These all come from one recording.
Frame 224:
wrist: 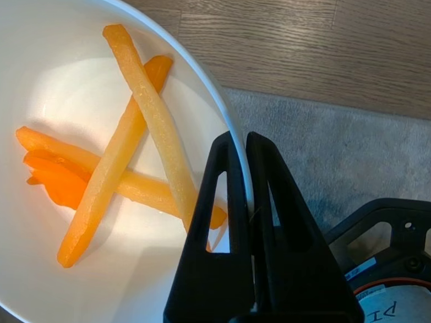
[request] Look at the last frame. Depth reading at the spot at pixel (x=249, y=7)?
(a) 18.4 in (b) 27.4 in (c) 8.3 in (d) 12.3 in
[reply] b
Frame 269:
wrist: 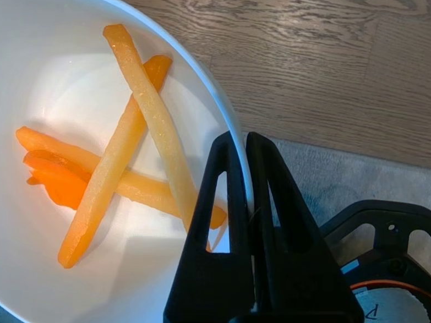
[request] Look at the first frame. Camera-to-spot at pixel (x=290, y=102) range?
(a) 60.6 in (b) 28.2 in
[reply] b
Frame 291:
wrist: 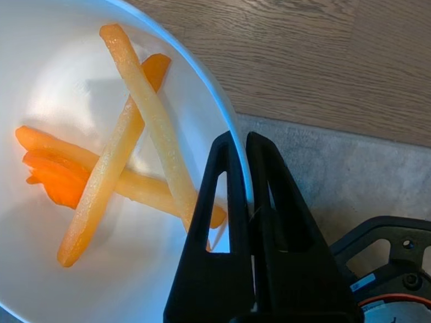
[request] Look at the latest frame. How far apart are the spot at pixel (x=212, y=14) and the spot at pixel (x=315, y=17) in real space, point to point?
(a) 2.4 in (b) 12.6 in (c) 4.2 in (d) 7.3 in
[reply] d
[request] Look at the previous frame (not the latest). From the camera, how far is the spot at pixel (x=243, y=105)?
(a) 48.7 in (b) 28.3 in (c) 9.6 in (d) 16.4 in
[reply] b
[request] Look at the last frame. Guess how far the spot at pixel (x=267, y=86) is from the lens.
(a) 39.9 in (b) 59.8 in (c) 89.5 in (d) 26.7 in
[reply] d
